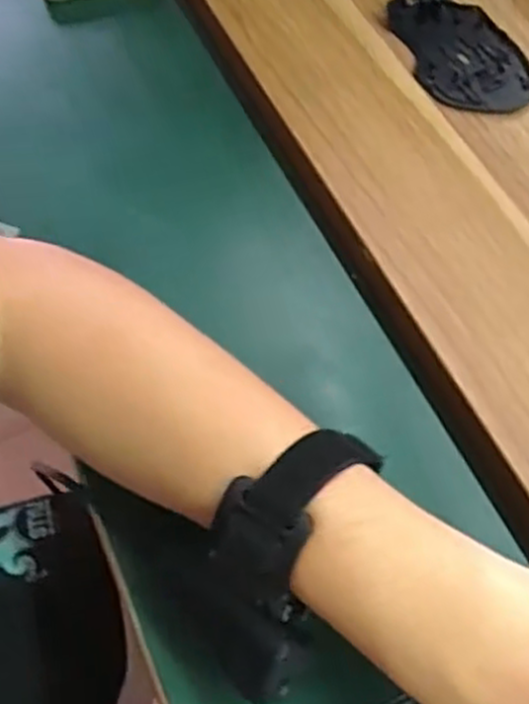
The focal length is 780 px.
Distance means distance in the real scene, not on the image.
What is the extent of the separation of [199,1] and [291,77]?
0.11 m

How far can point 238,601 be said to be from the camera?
319mm

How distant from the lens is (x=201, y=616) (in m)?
0.35

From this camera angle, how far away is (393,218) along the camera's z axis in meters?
0.43

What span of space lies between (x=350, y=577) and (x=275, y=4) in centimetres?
39.2

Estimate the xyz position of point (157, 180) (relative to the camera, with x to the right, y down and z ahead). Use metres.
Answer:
(-0.070, -0.113, 0.515)

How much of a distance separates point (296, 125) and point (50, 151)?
0.16 metres

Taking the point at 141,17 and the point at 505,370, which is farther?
the point at 141,17

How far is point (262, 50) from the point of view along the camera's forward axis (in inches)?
19.67

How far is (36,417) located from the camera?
0.35 meters

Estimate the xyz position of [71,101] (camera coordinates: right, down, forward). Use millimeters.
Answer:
(-126, -164, 511)

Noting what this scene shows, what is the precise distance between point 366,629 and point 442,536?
42 mm

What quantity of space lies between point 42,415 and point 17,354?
0.03m

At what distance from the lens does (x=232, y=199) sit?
49.9 centimetres

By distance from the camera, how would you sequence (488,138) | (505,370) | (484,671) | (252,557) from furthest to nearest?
(488,138), (505,370), (252,557), (484,671)

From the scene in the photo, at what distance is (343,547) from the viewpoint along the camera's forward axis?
279 millimetres

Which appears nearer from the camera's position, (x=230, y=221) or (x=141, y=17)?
(x=230, y=221)

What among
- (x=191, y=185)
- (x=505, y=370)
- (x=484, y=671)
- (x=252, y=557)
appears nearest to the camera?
(x=484, y=671)

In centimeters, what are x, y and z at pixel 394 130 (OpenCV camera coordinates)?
(7.8, -13.3, 45.9)

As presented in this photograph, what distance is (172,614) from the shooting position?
363mm

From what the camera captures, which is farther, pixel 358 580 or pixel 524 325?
pixel 524 325

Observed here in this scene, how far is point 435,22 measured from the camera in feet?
1.67

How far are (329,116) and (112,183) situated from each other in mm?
150
